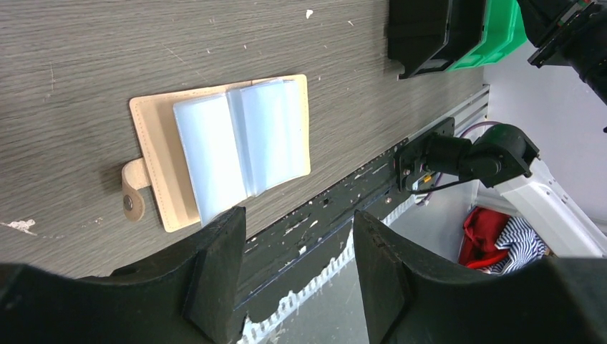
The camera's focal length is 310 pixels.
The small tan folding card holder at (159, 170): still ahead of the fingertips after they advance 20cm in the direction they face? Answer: No
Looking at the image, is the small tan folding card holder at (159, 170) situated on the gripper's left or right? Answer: It's left for the small tan folding card holder at (159, 170).
